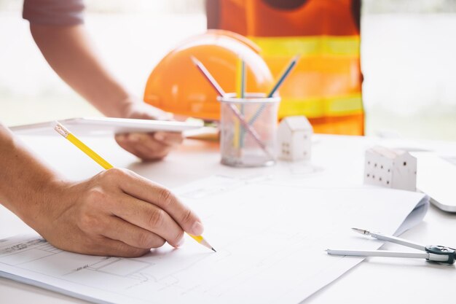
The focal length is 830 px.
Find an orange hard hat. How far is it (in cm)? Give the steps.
Pixel: (192, 84)
Endpoints: (144, 95), (258, 55)
Size in pixels = sqrt((258 - 144)**2 + (95 - 55)**2) = 121 px
Actual size ~ 18.0 cm
Depth = focal length * actual size / size in pixels = 830 * 18.0 / 121 = 123.5 cm
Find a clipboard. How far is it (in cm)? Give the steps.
Pixel: (105, 126)
Endpoints: (9, 127), (202, 125)
Size in pixels = sqrt((202 - 9)**2 + (127 - 125)**2) = 193 px
Actual size ~ 24.4 cm
Depth = focal length * actual size / size in pixels = 830 * 24.4 / 193 = 104.9 cm
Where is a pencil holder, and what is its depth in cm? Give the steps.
Pixel: (248, 130)
Endpoints: (247, 166), (250, 93)
Size in pixels = sqrt((250 - 247)**2 + (166 - 93)**2) = 73 px
Actual size ~ 10.1 cm
Depth = focal length * actual size / size in pixels = 830 * 10.1 / 73 = 114.8 cm
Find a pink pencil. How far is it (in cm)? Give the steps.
Pixel: (231, 106)
Endpoints: (193, 57), (272, 157)
Size in pixels = sqrt((272 - 193)**2 + (157 - 57)**2) = 127 px
Actual size ~ 17.7 cm
Depth = focal length * actual size / size in pixels = 830 * 17.7 / 127 = 115.7 cm
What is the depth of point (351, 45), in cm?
162.3
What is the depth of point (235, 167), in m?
1.143
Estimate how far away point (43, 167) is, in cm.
86.8
